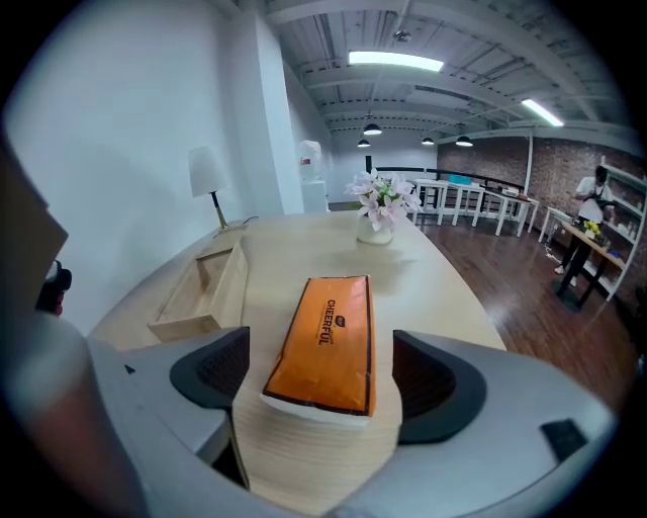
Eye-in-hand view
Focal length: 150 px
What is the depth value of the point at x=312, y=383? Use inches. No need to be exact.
4 inches.
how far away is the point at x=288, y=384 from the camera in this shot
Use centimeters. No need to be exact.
10 centimeters.
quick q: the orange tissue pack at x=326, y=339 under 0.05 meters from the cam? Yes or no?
No.
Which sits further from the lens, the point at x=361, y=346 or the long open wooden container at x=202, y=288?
The long open wooden container at x=202, y=288.
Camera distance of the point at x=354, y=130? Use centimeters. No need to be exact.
403 centimeters.
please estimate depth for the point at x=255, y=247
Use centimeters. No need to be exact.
50 centimeters.
